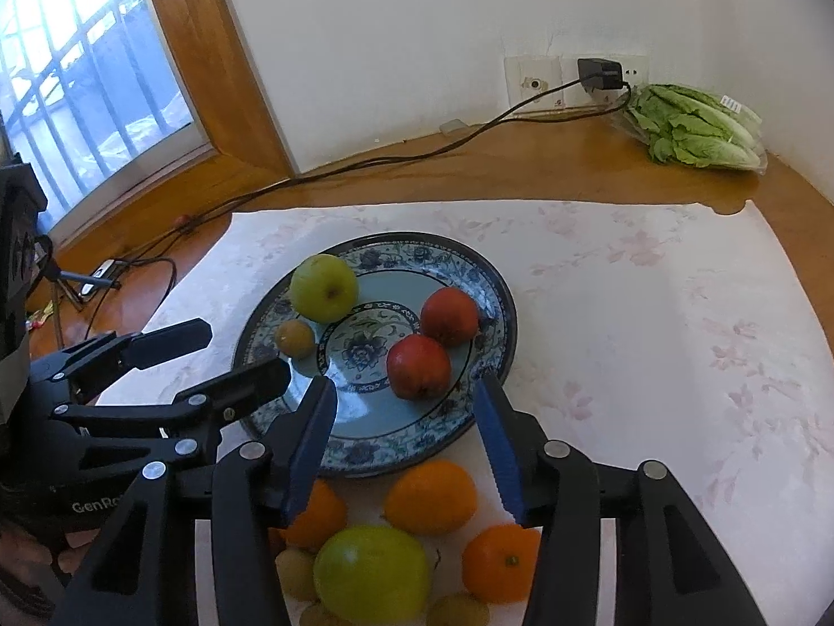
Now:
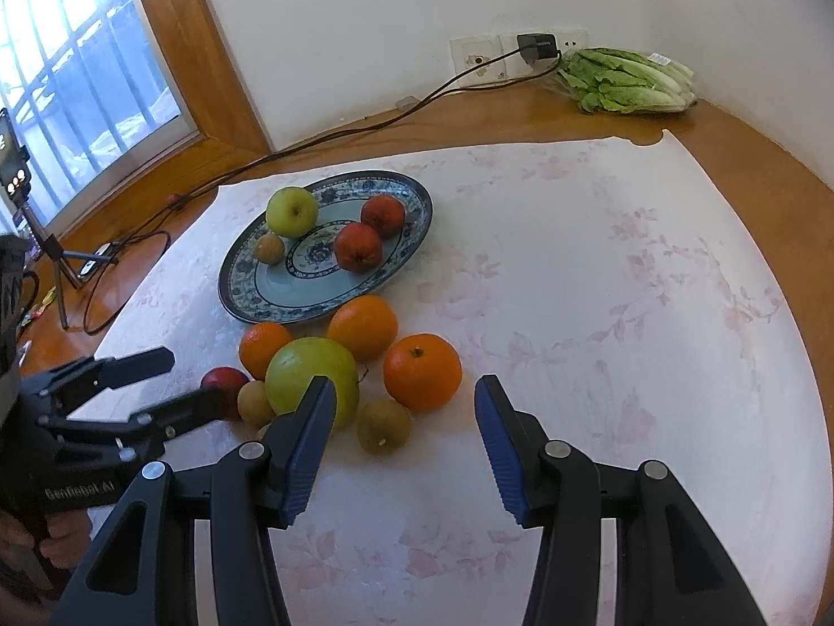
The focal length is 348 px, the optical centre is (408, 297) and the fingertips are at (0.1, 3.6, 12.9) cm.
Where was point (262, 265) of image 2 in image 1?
[286, 357]
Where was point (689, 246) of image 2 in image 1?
[783, 375]
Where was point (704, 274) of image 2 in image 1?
[793, 415]
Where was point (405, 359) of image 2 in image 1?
[496, 568]
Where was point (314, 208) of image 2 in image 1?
[353, 287]
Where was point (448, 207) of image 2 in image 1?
[526, 298]
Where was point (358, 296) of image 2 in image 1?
[425, 452]
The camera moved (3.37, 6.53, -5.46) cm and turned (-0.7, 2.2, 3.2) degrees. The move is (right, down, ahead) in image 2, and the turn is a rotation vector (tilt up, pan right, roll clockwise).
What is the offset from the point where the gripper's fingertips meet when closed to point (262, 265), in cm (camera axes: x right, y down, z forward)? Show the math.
Same point in image 1: (286, 357)
Lens distortion: small
Without the rotation = (286, 357) rotated by (0.7, -2.2, -3.2) degrees = (275, 361)
Parallax in y = 361 - 265 = 96 px
Pixels from centre = 361 - 297 = 64 px
Depth = (focal length · move down - pixels from centre · move ahead) / parallax = (348 · 6.53 - 64 · (-5.46)) / 96 = (2272.44 - (-349.44)) / 96 = 2621.88 / 96 = 27.3 cm
Right of the camera ≈ -12.3 cm
Down from the camera ≈ -2.7 cm
Offset = (right, down, depth) - fingertips = (-12.3, -2.7, 27.3) - (0.1, 3.6, 12.9) = (-12.4, -6.3, 14.4) cm
Is that point where the fingertips would close? no
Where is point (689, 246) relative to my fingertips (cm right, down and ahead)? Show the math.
Same point in image 1: (783, 375)
Lens distortion: too large to triangulate
Depth by eye ≈ 17.2 cm
Right of the camera ≈ 18.6 cm
Down from the camera ≈ -3.4 cm
Offset = (right, down, depth) - fingertips = (18.6, -3.4, 17.2) - (0.1, 3.6, 12.9) = (18.5, -7.0, 4.3) cm
Is that point where the fingertips would close? no
